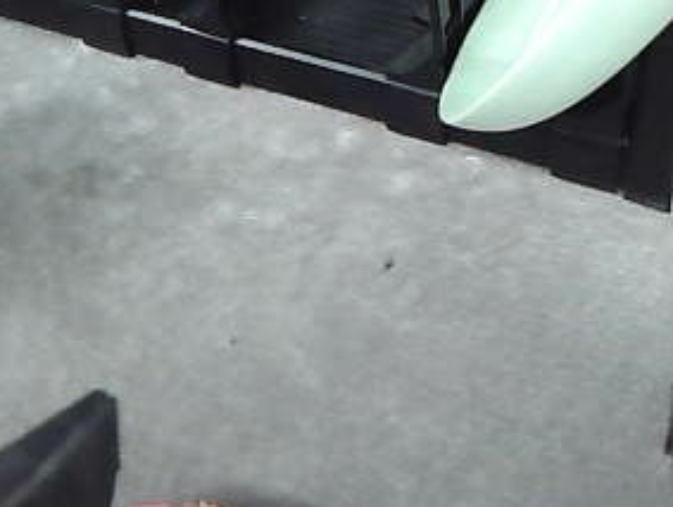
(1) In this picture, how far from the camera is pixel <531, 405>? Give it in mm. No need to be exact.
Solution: 321 millimeters
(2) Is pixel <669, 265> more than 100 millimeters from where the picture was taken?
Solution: Yep
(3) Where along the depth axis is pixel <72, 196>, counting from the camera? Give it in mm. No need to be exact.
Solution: 400 millimeters
